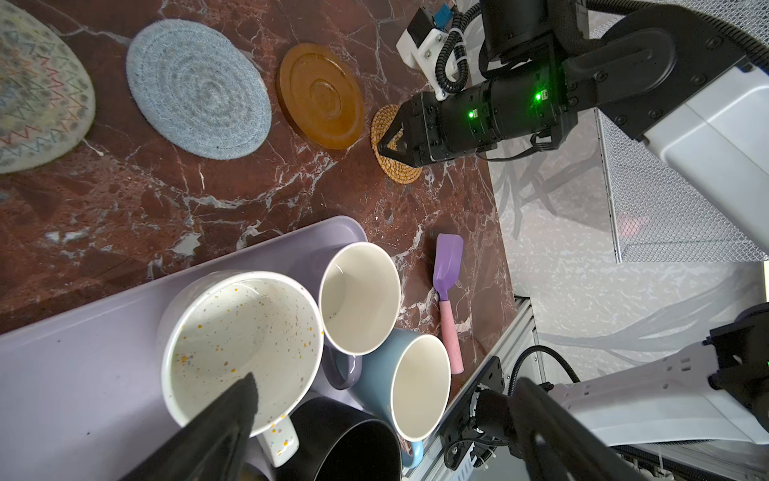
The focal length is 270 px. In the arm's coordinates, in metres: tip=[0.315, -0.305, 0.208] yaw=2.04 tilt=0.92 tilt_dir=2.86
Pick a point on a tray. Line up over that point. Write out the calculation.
Tray: at (86, 419)
Going straight down, the gripper lands at: (232, 329)
Gap right in the picture ≈ -0.081 m
Gap up in the picture ≈ -0.045 m
Picture right, in the arm's axes = (cos(yaw), sin(yaw)) = (cos(2.04), sin(2.04)) = (-0.452, 0.892)
Picture up, in the arm's axes = (-sin(yaw), cos(yaw)) = (-0.892, -0.452)
Move = gap right · picture right + gap up · picture up = -0.081 · (-0.452, 0.892) + (-0.045) · (-0.892, -0.452) = (0.077, -0.052) m
Goal = tip + move = (0.315, -0.305) + (0.077, -0.052) = (0.392, -0.357) m
Distance to move = √(0.077² + (-0.052)²) = 0.093 m
Lined up to begin with (within 0.02 m)? 0.093 ≥ 0.02, so no
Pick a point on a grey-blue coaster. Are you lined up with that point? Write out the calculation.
Grey-blue coaster: at (198, 92)
Going straight down, the gripper lands at: (232, 329)
Gap right in the picture ≈ -0.041 m
Gap up in the picture ≈ 0.185 m
Picture right, in the arm's axes = (cos(yaw), sin(yaw)) = (cos(2.04), sin(2.04)) = (-0.452, 0.892)
Picture up, in the arm's axes = (-sin(yaw), cos(yaw)) = (-0.892, -0.452)
Move = gap right · picture right + gap up · picture up = -0.041 · (-0.452, 0.892) + 0.185 · (-0.892, -0.452) = (-0.146, -0.120) m
Goal = tip + move = (0.315, -0.305) + (-0.146, -0.120) = (0.169, -0.425) m
Distance to move = √((-0.146)² + (-0.120)²) = 0.189 m
Lined up (within 0.02 m)? 0.189 ≥ 0.02, so no
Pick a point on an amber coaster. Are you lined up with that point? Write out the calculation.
Amber coaster: at (319, 92)
Going straight down, the gripper lands at: (232, 329)
Gap right in the picture ≈ 0.069 m
Gap up in the picture ≈ 0.236 m
Picture right, in the arm's axes = (cos(yaw), sin(yaw)) = (cos(2.04), sin(2.04)) = (-0.452, 0.892)
Picture up, in the arm's axes = (-sin(yaw), cos(yaw)) = (-0.892, -0.452)
Move = gap right · picture right + gap up · picture up = 0.069 · (-0.452, 0.892) + 0.236 · (-0.892, -0.452) = (-0.242, -0.045) m
Goal = tip + move = (0.315, -0.305) + (-0.242, -0.045) = (0.073, -0.350) m
Distance to move = √((-0.242)² + (-0.045)²) = 0.246 m
Lined up (within 0.02 m)? 0.246 ≥ 0.02, so no
